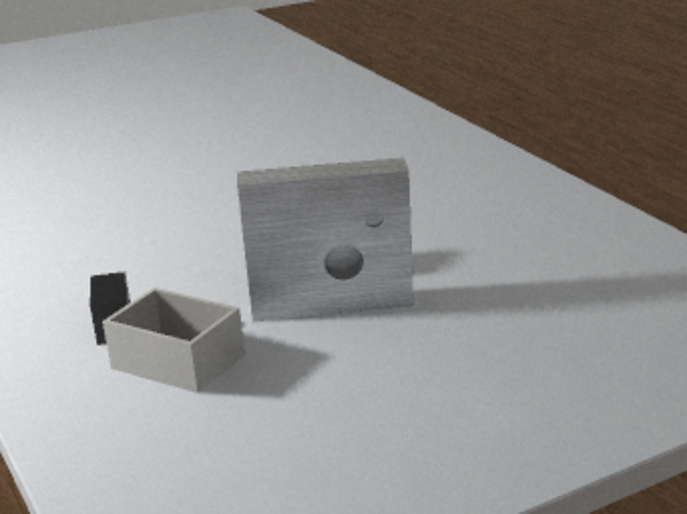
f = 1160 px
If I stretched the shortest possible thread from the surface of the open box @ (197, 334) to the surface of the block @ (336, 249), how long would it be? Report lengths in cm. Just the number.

5.6

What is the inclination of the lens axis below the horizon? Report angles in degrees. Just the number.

26

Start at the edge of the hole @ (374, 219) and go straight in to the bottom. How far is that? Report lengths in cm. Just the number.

0.5

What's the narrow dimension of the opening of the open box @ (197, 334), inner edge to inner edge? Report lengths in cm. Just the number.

6.5

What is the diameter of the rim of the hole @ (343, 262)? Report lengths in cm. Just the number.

3.9

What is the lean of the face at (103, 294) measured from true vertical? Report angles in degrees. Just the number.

89

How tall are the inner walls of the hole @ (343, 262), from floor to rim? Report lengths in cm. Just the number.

2.2

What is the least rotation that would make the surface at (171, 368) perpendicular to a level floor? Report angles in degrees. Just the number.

0

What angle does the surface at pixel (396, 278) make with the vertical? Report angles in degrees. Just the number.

0

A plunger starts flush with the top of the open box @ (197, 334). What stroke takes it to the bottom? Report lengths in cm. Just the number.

4.6

